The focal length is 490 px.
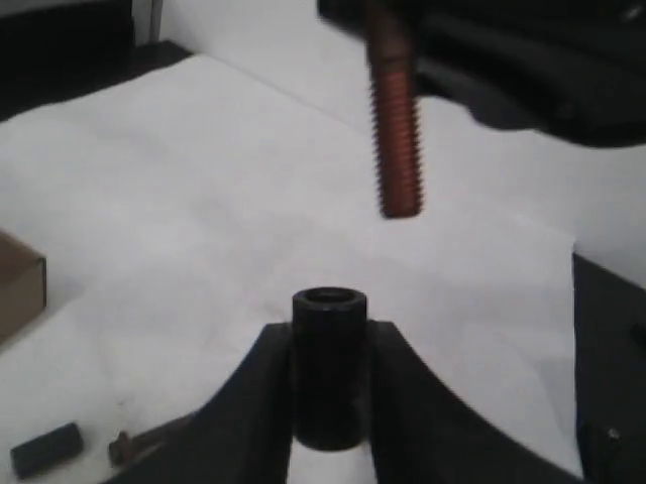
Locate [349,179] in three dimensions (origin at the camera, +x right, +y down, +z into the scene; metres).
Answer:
(0.045, -0.059, 0.661)

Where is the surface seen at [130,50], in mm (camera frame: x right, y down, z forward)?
(-278, -261, 748)

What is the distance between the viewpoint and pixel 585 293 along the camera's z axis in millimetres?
602

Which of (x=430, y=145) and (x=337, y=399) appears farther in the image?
(x=430, y=145)

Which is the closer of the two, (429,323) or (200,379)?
(200,379)

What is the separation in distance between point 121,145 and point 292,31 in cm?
25.6

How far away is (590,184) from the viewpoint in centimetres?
57.6

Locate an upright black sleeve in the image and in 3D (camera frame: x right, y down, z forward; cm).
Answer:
(329, 373), at (0.3, 3.1, 10.4)

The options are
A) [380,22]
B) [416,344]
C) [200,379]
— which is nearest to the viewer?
[380,22]

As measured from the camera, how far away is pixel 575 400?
45.8cm

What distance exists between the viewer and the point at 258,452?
68 mm

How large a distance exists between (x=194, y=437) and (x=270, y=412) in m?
0.014

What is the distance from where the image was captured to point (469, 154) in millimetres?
620

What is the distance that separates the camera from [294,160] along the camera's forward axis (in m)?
0.655

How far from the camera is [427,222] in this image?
63.3 cm

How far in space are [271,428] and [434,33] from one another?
77 mm

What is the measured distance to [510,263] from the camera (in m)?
0.614

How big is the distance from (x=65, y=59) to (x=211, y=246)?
14.03 inches
